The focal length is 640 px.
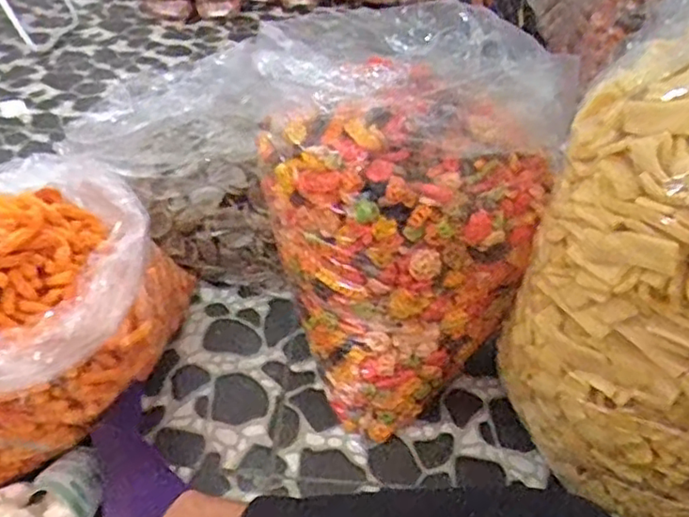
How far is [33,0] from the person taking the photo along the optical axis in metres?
1.972

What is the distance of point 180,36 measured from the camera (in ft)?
5.875

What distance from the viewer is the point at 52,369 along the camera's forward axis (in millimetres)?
667

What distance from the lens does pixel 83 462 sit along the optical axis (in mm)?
780

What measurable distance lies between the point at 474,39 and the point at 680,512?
23.76 inches

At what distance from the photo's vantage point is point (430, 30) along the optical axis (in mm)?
894

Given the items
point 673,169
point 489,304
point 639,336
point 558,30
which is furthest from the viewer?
point 558,30

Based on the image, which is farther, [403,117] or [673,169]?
[403,117]

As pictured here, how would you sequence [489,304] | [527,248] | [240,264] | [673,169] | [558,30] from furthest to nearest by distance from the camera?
[558,30] > [240,264] > [489,304] > [527,248] > [673,169]

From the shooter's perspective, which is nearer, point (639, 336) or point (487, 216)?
point (639, 336)

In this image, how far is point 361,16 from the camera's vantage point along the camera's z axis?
1.968 metres

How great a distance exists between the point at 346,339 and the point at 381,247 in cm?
16.5

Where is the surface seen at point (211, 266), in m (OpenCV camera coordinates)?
(-0.219, 0.013, 1.057)

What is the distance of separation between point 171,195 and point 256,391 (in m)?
0.335

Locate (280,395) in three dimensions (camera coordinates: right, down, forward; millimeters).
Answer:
(-93, 198, 926)

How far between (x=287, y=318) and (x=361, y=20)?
1.244m

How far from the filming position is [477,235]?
0.756 metres

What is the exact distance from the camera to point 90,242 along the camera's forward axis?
80.5 centimetres

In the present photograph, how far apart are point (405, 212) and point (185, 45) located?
4.112ft

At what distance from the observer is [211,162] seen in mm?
1006

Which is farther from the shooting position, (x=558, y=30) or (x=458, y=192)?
(x=558, y=30)

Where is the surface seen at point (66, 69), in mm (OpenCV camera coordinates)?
(-709, -483, 1632)

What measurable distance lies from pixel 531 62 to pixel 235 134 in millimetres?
491
